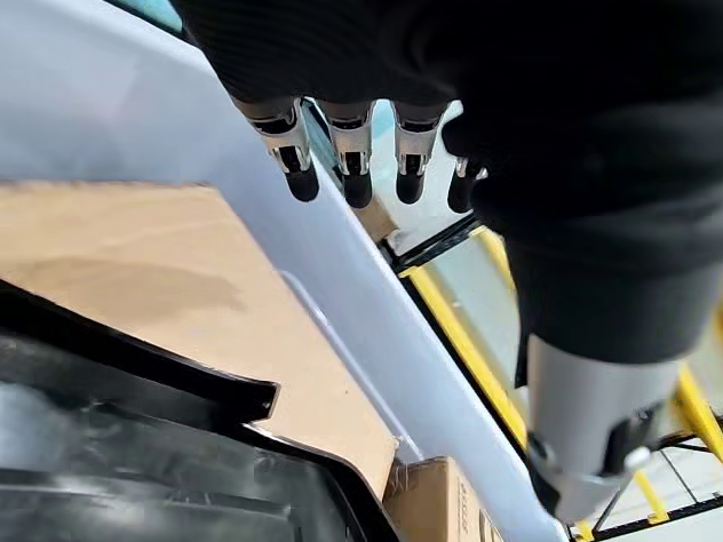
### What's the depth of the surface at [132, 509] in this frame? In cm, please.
Approx. 10.2 centimeters

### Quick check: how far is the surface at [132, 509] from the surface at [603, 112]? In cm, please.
Approx. 14.3 centimeters

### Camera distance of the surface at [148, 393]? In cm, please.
Approx. 12.5 centimeters

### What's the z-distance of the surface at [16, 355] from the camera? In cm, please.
Approx. 10.6 centimeters

